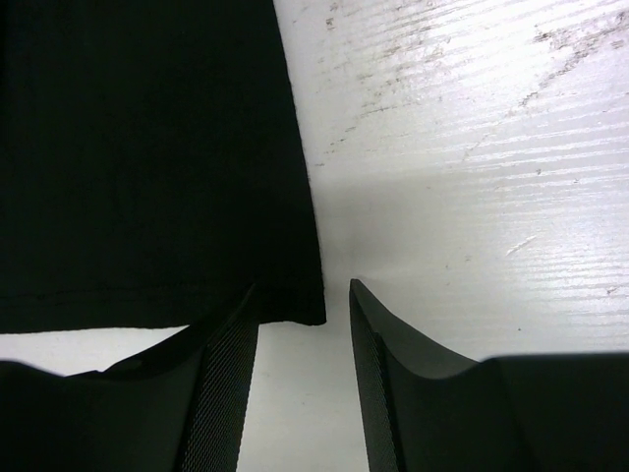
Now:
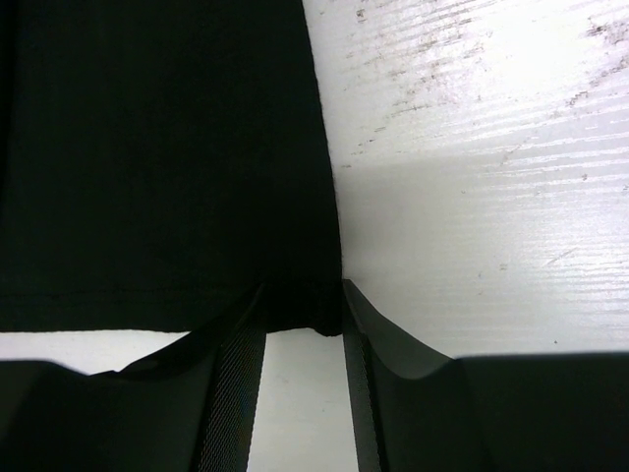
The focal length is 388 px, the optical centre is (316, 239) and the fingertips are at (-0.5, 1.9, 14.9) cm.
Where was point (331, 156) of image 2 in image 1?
[305, 155]
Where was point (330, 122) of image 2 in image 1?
[304, 122]
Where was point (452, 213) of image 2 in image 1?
[420, 208]
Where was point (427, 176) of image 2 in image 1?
[395, 173]
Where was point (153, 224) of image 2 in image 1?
[137, 223]
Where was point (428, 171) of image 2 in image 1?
[396, 168]
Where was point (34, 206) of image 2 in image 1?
[21, 208]
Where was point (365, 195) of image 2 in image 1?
[338, 192]
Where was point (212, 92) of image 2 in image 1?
[193, 96]
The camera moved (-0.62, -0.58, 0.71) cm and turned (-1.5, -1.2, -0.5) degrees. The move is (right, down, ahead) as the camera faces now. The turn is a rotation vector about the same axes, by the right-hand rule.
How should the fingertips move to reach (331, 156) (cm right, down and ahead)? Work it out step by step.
In image 1: (305, 155)
Lens distortion: small
Without the rotation = (305, 155) rotated by (1.5, 1.2, 0.5) degrees = (314, 144)
Disparity in x = 314 - 331 = -17 px
Pixels from centre = 314 - 316 = -2 px
Depth = (focal length * move right - pixels from centre * move ahead) / disparity = (388 * (-0.62) - (-2) * 0.71) / (-17) = (-240.56 - (-1.42)) / (-17) = -239.14 / (-17) = 14.1 cm
Right of the camera = (x - centre x) * depth / focal length = (331 - 316) * 14.1 / 388 = 0.5 cm
Down from the camera = (y - centre y) * depth / focal length = (156 - 239) * 14.1 / 388 = -3.0 cm
Offset = (right, down, depth) - fingertips = (0.5, -3.0, 14.1) - (-0.5, 1.9, 14.9) = (1.0, -4.9, -0.8) cm
Between the fingers? no
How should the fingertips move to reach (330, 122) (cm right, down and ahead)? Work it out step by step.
In image 1: (304, 122)
Lens distortion: small
Without the rotation = (304, 122) rotated by (1.5, 1.2, 0.5) degrees = (313, 111)
Disparity in x = 313 - 330 = -17 px
Pixels from centre = 313 - 316 = -3 px
Depth = (focal length * move right - pixels from centre * move ahead) / disparity = (388 * (-0.62) - (-3) * 0.71) / (-17) = (-240.56 - (-2.13)) / (-17) = -238.43 / (-17) = 14.0 cm
Right of the camera = (x - centre x) * depth / focal length = (330 - 316) * 14.0 / 388 = 0.5 cm
Down from the camera = (y - centre y) * depth / focal length = (122 - 239) * 14.0 / 388 = -4.2 cm
Offset = (right, down, depth) - fingertips = (0.5, -4.2, 14.0) - (-0.5, 1.9, 14.9) = (1.0, -6.1, -0.9) cm
Between the fingers? no
